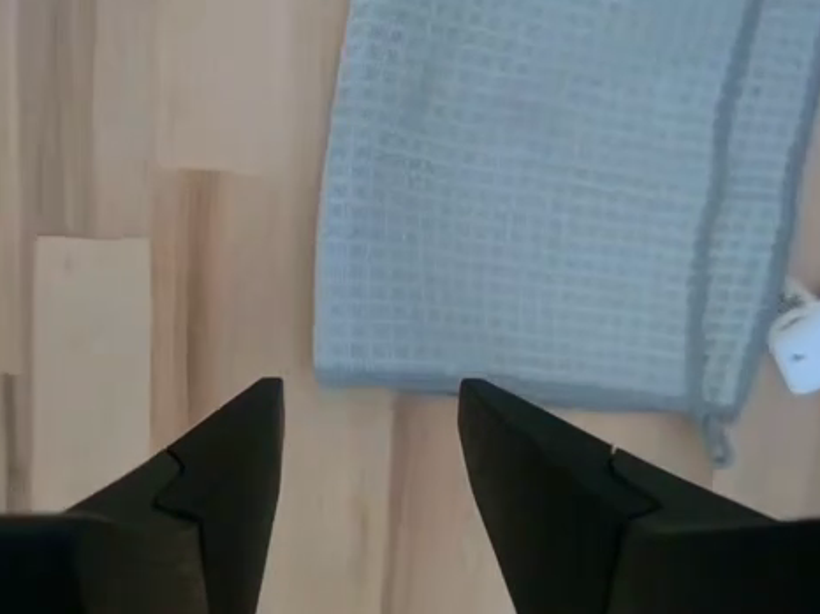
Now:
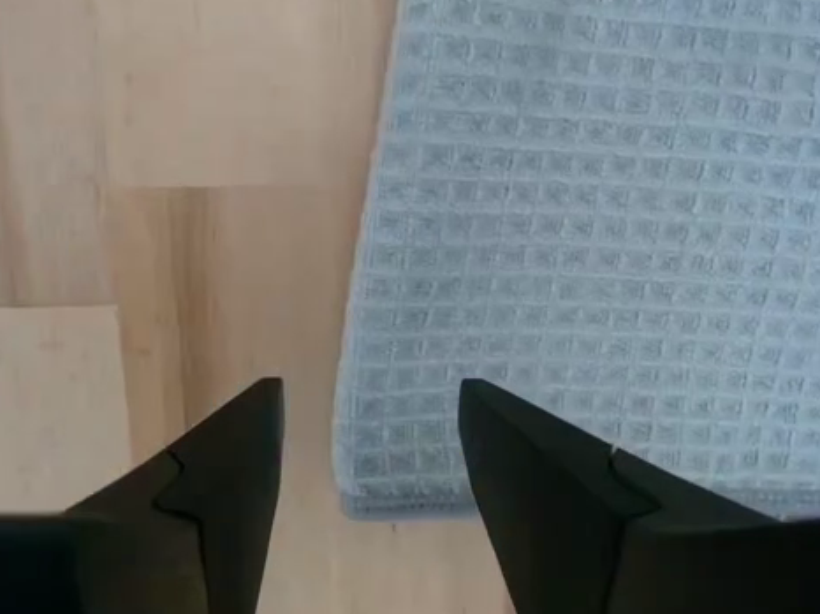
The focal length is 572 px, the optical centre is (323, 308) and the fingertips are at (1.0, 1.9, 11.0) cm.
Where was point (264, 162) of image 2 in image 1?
[255, 157]
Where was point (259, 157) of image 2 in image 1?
[252, 153]
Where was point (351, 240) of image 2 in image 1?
[312, 206]
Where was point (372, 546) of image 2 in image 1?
[334, 406]
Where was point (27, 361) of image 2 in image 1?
[88, 282]
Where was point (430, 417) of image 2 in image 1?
[379, 322]
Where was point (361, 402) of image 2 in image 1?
[330, 306]
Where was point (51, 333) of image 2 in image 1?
[108, 256]
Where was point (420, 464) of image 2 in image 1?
[371, 353]
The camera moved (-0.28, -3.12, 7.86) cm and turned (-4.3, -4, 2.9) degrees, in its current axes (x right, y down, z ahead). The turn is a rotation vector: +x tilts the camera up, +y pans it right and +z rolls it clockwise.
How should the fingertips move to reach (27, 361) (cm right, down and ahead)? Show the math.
Match in image 1: (88, 282)
Lens distortion: small
With the camera's turn undone = (88, 282) rotated by (4.3, 4, -2.9) degrees = (130, 251)
Shift in y = 251 − 361 = -110 px
Pixels from centre = 251 − 308 = -57 px
Depth = (focal length × move down − pixels from centre × move ahead) ÷ shift = (572 × (-3.12) − (-57) × 7.86) ÷ (-110) = (-1784.64 − (-448.02)) ÷ (-110) = -1336.62 ÷ (-110) = 12.2 cm
Right of the camera = (x − centre x) × depth ÷ focal length = (27 − 323) × 12.2 ÷ 572 = -6.3 cm
Down from the camera = (y − centre y) × depth ÷ focal length = (361 − 308) × 12.2 ÷ 572 = 1.1 cm
From the fingertips = (right, down, depth) − fingertips = (-6.3, 1.1, 12.2) − (1.0, 1.9, 11.0) = (-7.3, -0.8, 1.2) cm
Between the fingers? no
